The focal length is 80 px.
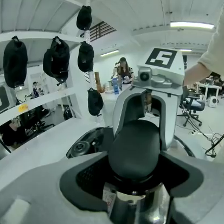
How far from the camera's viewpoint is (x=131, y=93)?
14.0cm

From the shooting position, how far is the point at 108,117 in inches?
83.54

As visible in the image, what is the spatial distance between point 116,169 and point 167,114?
98 millimetres

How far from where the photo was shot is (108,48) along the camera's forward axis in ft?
13.108

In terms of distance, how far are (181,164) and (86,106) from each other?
4.110 feet

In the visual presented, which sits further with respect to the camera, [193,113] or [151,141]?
[193,113]

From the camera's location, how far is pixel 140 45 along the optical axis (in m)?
3.331

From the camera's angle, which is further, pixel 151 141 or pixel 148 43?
pixel 148 43

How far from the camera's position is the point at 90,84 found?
76.0 cm

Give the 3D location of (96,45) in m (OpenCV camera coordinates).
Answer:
(-0.979, -3.347, 3.636)

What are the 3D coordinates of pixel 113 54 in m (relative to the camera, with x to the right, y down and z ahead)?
(-0.054, -3.269, 4.185)

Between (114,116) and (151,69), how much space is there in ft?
0.335

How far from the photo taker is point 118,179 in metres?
0.082

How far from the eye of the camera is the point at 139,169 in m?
0.072

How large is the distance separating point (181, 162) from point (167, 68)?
0.138 metres

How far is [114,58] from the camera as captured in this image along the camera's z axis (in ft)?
13.918

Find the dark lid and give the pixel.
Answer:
[80,147]

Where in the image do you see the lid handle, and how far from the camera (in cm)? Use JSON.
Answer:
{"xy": [135, 149], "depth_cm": 9.0}

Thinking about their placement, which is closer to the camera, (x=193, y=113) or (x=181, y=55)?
(x=181, y=55)
